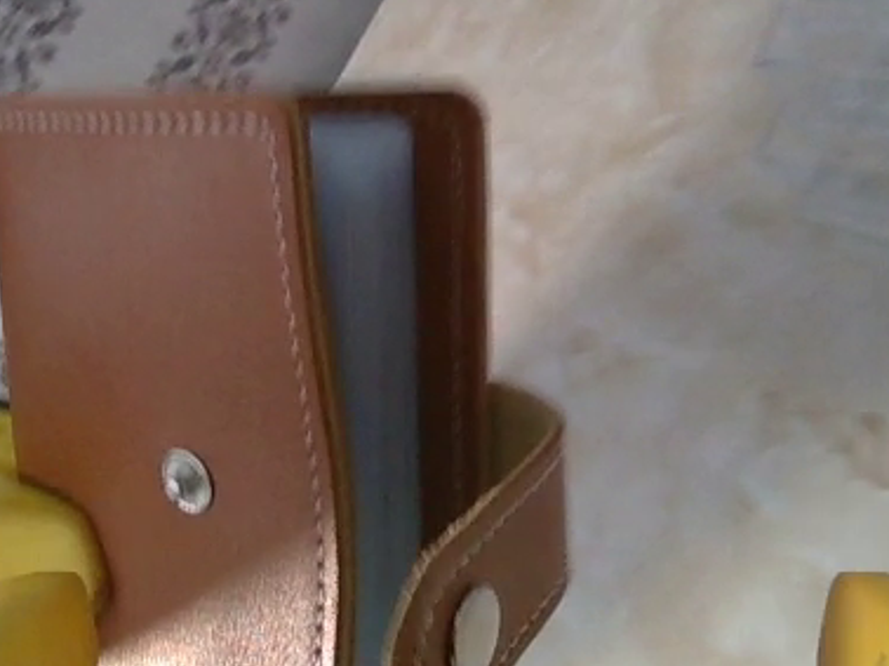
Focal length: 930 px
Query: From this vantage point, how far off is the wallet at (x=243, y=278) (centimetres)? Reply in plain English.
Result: Looks like 11.1cm.
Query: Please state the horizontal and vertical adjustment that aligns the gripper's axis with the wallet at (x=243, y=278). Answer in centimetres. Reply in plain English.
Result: You'd move 2.6cm left and 2.3cm up.
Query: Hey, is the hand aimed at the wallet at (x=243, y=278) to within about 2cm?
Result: No.
